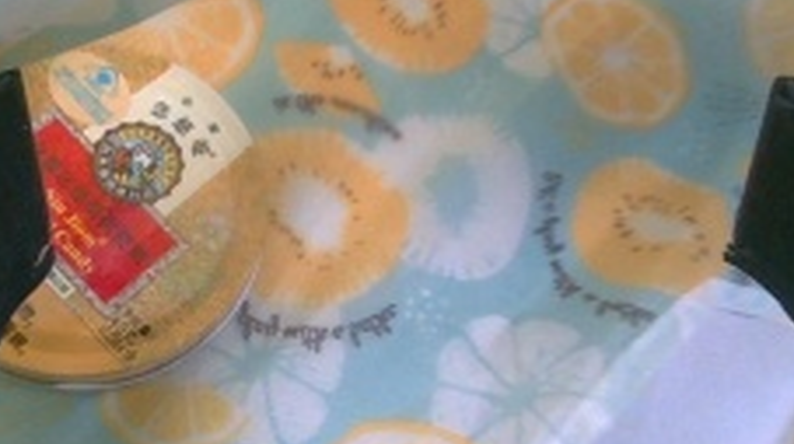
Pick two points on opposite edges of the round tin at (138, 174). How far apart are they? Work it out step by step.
Physical span: about 6.9 cm
Edge pixels: (118, 381), (150, 58)
Span in the image = sqrt((150 - 118)^2 + (381 - 58)^2) = 325 px
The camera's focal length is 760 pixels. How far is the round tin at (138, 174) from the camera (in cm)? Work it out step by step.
Depth = focal length * physical span / span in the image = 760 * 6.9 / 325 = 16.1 cm
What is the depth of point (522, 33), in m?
0.22
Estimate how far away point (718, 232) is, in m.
0.20
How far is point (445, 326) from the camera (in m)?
0.18
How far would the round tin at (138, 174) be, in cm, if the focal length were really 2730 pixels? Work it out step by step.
Depth = focal length * physical span / span in the image = 2730 * 6.9 / 325 = 58.0 cm
